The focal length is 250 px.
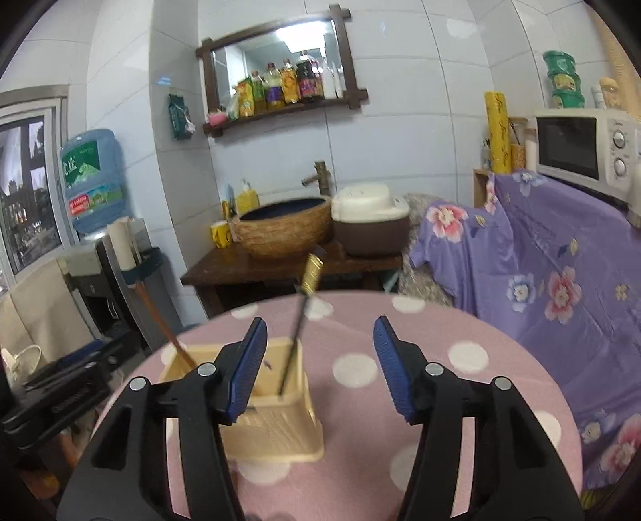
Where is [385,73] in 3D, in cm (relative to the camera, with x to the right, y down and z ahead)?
(28.8, -82.7, 84.8)

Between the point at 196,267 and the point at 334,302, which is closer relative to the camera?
the point at 334,302

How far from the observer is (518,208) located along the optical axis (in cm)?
66.5

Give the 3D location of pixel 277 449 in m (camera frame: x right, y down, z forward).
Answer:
(-0.049, 0.213, 0.212)

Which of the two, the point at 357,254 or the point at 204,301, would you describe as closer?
the point at 357,254

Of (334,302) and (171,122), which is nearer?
(334,302)

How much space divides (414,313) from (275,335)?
0.914ft

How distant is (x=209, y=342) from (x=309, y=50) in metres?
1.209

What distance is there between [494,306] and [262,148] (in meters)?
1.134

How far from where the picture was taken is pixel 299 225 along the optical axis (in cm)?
75.7

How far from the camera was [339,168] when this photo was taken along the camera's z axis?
106.1cm

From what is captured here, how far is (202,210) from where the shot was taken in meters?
1.005

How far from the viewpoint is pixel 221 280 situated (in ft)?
2.640

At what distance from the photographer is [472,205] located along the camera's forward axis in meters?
1.057

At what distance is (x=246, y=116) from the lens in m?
0.905

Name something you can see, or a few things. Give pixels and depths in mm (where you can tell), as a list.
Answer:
- cream utensil holder (280, 429): 186 mm
- brown chopstick (162, 324): 213 mm
- microwave (580, 148)

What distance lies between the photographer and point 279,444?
0.672ft

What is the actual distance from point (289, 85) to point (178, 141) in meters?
0.516
